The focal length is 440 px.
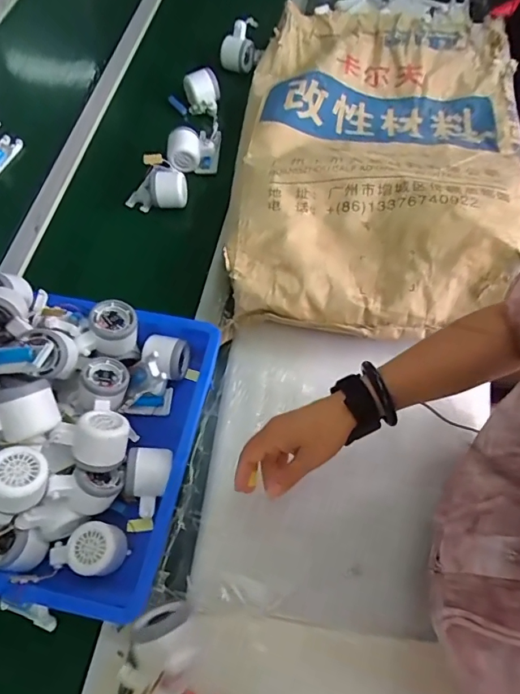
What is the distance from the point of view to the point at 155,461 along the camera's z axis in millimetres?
546

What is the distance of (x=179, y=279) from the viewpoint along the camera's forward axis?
0.72 meters

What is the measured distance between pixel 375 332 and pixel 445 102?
20.25 inches

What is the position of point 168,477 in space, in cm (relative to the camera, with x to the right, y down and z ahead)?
(-11.5, 16.4, 54.4)

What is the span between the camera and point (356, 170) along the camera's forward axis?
2.190 feet

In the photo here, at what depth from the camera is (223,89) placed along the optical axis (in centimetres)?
92.1

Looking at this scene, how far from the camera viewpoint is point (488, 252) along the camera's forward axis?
1.940 feet

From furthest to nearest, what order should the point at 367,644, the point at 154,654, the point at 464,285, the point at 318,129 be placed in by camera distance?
the point at 318,129, the point at 464,285, the point at 367,644, the point at 154,654

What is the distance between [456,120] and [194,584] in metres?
0.88

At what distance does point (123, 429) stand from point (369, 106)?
72.5 centimetres

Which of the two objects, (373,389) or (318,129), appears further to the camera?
(318,129)

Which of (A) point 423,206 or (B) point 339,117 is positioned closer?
(A) point 423,206

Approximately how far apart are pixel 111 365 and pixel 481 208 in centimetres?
54.8

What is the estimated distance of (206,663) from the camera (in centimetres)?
46.8

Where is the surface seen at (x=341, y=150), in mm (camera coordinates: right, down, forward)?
(132, -315, 727)

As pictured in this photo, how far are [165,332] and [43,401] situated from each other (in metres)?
0.19

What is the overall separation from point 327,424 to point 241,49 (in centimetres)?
80.8

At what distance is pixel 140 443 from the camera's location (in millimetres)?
572

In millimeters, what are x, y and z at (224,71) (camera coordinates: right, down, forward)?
(-72, -557, 925)

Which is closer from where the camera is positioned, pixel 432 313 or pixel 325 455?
pixel 325 455

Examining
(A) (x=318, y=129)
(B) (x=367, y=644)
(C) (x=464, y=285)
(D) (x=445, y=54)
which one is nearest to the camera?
(B) (x=367, y=644)

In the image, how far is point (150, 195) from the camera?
773 mm

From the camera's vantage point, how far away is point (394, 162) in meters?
0.69
